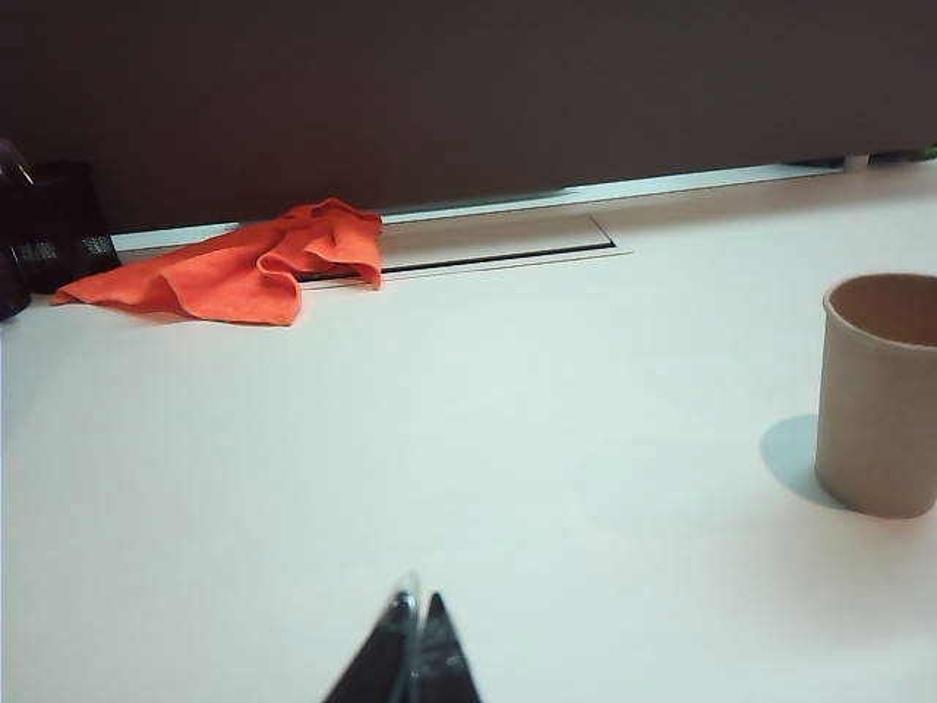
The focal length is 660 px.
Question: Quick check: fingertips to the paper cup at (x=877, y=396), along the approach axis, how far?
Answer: The paper cup at (x=877, y=396): 6.6 in.

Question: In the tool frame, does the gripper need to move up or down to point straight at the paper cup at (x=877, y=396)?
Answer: Move down.

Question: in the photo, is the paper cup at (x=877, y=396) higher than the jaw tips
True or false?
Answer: True.

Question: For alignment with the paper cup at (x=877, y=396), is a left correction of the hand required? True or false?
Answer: False.

